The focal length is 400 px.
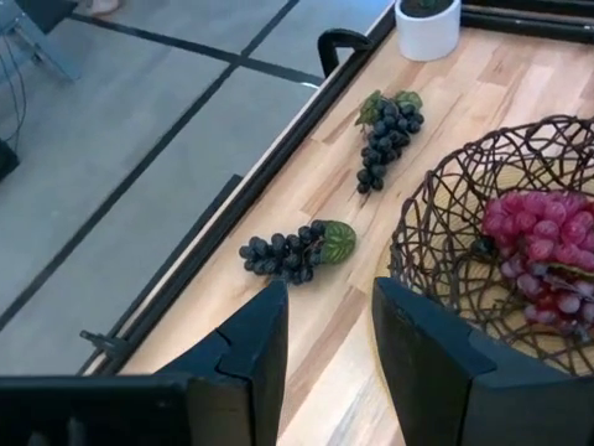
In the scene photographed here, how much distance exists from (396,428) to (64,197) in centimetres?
223.4

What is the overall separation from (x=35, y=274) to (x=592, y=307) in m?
2.185

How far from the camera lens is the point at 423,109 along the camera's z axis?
596mm

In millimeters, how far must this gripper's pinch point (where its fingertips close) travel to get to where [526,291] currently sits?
340

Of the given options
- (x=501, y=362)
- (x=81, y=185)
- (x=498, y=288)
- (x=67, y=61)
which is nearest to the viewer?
(x=501, y=362)

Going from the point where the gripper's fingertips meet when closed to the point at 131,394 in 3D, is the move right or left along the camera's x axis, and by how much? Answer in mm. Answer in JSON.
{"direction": "left", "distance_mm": 23}

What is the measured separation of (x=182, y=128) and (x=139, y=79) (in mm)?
671

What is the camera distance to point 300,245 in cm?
48.6

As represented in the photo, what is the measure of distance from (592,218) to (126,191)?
200.3 cm

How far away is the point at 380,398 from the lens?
1.360 ft

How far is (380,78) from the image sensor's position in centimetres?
65.6

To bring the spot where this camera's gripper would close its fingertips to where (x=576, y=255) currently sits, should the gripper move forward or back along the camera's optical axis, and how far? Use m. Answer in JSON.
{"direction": "forward", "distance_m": 0.237}

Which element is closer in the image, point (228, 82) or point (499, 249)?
point (499, 249)

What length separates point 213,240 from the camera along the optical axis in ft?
1.886

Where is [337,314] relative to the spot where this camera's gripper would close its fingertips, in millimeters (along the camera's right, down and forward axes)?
(39, 88, 365)

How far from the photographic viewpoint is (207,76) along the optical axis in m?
2.325

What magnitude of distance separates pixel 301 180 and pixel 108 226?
1.616 meters

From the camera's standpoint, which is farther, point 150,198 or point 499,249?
point 150,198

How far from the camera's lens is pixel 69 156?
2319 mm

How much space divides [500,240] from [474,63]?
1.124ft

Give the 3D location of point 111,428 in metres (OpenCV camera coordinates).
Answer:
(-0.017, 0.019, 0.036)

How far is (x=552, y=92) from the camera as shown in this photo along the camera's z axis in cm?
54.5

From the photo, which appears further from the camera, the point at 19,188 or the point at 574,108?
the point at 19,188

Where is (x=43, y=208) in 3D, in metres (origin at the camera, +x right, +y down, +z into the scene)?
(-1.373, -0.077, 2.141)

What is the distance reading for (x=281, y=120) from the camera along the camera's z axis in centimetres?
192.7

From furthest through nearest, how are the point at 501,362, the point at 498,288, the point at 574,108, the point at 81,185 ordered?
the point at 81,185 → the point at 574,108 → the point at 498,288 → the point at 501,362

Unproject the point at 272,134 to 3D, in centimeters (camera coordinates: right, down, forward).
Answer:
(-11.5, -41.8, 189.9)
